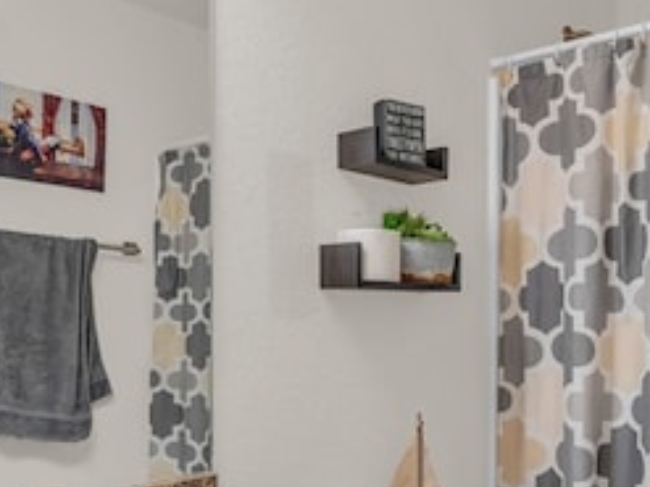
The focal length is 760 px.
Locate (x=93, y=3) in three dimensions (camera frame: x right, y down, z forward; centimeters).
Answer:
(-34, -36, 128)

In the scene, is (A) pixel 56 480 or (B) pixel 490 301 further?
(B) pixel 490 301

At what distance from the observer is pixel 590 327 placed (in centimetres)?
172

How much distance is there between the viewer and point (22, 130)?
1178 millimetres

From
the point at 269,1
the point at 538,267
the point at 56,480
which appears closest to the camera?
the point at 56,480

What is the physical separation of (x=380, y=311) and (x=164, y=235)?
54 centimetres

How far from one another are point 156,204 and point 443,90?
85 centimetres

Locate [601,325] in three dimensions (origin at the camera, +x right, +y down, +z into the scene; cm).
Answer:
(66, 19, 172)

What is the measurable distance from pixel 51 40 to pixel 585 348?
1.24 m

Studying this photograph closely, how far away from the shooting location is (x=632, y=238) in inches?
66.7

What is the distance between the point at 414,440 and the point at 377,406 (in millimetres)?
112

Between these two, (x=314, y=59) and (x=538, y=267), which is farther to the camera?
(x=538, y=267)

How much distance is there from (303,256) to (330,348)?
20 cm

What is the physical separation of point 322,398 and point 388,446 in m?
0.24

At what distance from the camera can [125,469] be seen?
48.2 inches

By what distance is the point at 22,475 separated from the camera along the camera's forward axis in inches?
44.3

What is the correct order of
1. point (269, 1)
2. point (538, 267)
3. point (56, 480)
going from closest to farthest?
point (56, 480) < point (269, 1) < point (538, 267)

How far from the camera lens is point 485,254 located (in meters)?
1.94

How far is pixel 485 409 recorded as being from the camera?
75.3 inches

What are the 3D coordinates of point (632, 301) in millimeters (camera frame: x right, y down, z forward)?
(708, 134, 1668)

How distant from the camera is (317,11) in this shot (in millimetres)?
1594

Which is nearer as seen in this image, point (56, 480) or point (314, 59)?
point (56, 480)

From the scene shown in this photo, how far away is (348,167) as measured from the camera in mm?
1592
